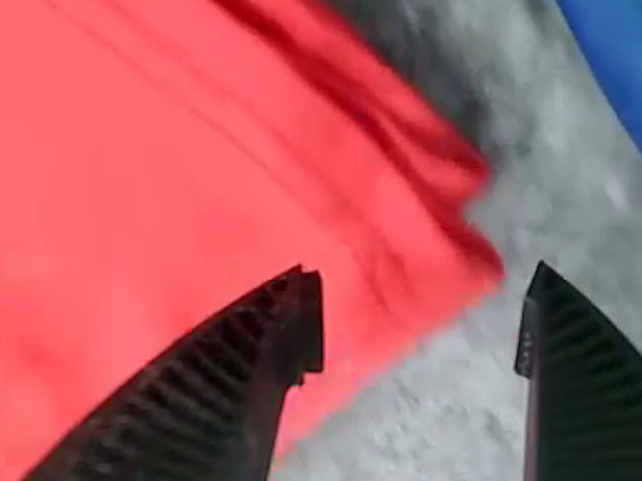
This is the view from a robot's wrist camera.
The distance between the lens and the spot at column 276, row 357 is 11.3 cm.
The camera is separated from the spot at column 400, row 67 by 14.0 cm.
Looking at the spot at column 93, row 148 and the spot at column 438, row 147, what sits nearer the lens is the spot at column 438, row 147.
